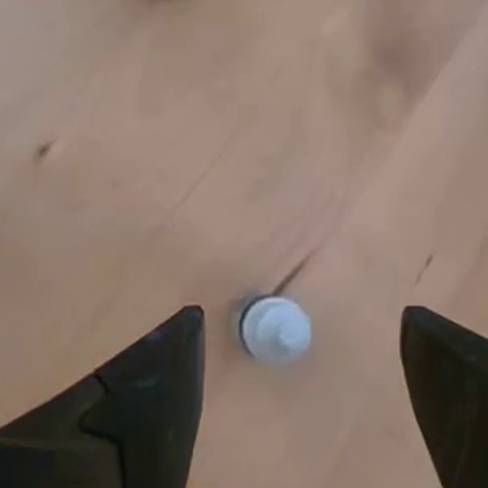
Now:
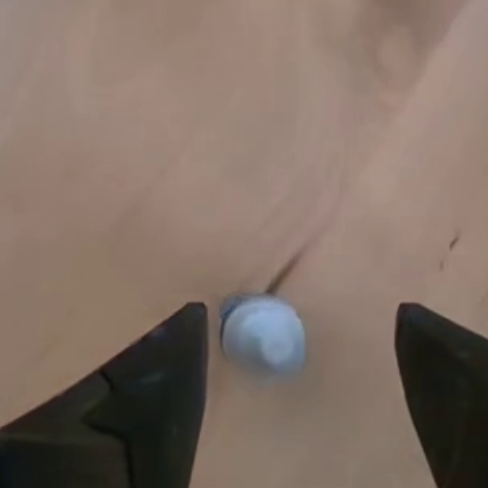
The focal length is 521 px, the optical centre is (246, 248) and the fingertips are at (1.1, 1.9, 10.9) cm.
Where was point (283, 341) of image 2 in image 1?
[296, 331]
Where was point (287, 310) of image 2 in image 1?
[296, 307]
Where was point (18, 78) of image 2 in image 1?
[76, 100]
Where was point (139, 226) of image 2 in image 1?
[169, 232]
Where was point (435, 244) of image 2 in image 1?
[414, 261]
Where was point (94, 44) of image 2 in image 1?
[141, 75]
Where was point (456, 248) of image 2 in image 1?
[431, 266]
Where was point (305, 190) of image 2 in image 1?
[310, 210]
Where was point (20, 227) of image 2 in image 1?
[71, 227]
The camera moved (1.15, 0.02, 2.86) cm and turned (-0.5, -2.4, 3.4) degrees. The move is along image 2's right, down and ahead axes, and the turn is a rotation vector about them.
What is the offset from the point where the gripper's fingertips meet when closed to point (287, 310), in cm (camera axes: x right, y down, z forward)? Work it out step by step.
Match in image 1: (296, 307)
Lens distortion: small
With the camera's turn undone = (296, 307) rotated by (0.5, 2.4, -3.4) degrees = (321, 299)
Disparity in x = 321 - 287 = 34 px
Pixels from centre = 321 - 246 = 75 px
Depth = (focal length × move right - pixels from centre × move ahead) / disparity = (521 × 1.15 - 75 × 2.86) / 34 = (599.15 - 214.5) / 34 = 384.65 / 34 = 11.3 cm
Right of the camera = (x - centre x) × depth / focal length = (287 - 246) × 11.3 / 521 = 0.9 cm
Down from the camera = (y - centre y) × depth / focal length = (310 - 248) × 11.3 / 521 = 1.3 cm
From the fingertips = (right, down, depth) - fingertips = (0.9, 1.3, 11.3) - (1.1, 1.9, 10.9) = (-0.2, -0.6, 0.4) cm
Between the fingers? maybe
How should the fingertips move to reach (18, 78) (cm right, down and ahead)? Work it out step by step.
Match in image 1: (76, 100)
Lens distortion: small
With the camera's turn undone = (76, 100) rotated by (0.5, 2.4, -3.4) degrees = (91, 107)
Disparity in x = 91 - 18 = 73 px
Pixels from centre = 91 - 246 = -155 px
Depth = (focal length × move right - pixels from centre × move ahead) / disparity = (521 × 1.15 - (-155) × 2.86) / 73 = (599.15 - (-443.3)) / 73 = 1042.45 / 73 = 14.3 cm
Right of the camera = (x - centre x) × depth / focal length = (18 - 246) × 14.3 / 521 = -6.3 cm
Down from the camera = (y - centre y) × depth / focal length = (78 - 248) × 14.3 / 521 = -4.7 cm
From the fingertips = (right, down, depth) - fingertips = (-6.3, -4.7, 14.3) - (1.1, 1.9, 10.9) = (-7.4, -6.6, 3.4) cm
Between the fingers? no
